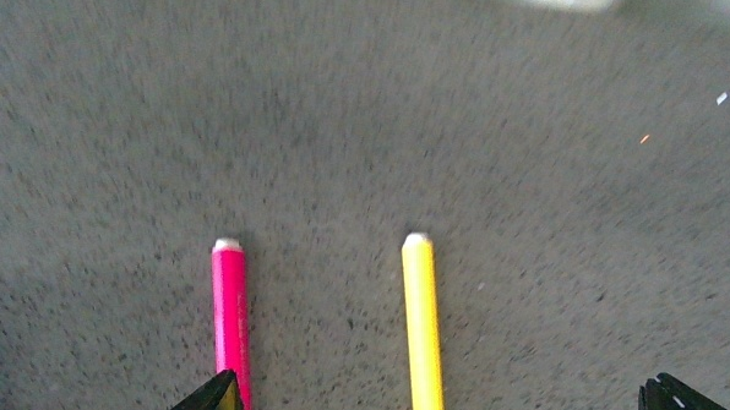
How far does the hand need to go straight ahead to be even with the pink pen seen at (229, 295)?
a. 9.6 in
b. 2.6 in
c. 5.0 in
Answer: c. 5.0 in
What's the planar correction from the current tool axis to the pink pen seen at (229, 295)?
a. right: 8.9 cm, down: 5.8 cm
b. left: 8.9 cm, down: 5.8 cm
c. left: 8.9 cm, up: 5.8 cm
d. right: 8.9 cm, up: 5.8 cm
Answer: b. left: 8.9 cm, down: 5.8 cm
